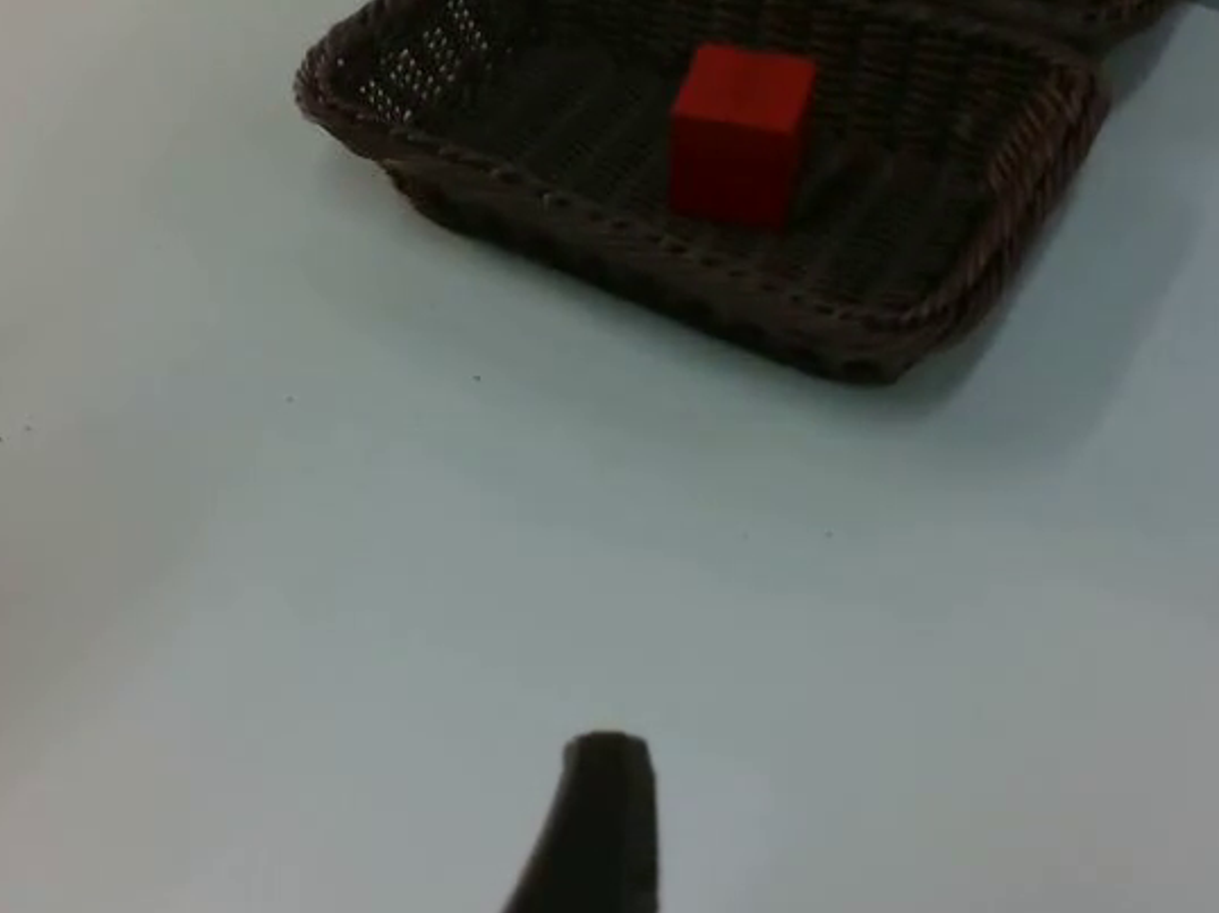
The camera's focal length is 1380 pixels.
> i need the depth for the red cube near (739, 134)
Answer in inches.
21.0 in.
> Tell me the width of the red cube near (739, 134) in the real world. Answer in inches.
It's about 2.0 in across.
